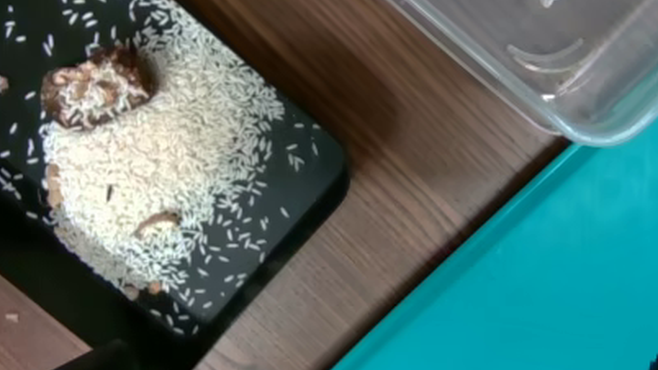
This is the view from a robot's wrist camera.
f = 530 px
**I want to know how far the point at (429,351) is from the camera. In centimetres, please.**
Roughly 32 centimetres.

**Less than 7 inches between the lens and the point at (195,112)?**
No

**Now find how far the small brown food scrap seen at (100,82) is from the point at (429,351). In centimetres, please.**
It comes to 24 centimetres.

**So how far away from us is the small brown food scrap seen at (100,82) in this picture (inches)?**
Its depth is about 12 inches.

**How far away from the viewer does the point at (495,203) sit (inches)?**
The camera is 12 inches from the point at (495,203).

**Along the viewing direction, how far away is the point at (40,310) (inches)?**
Approximately 15 inches.

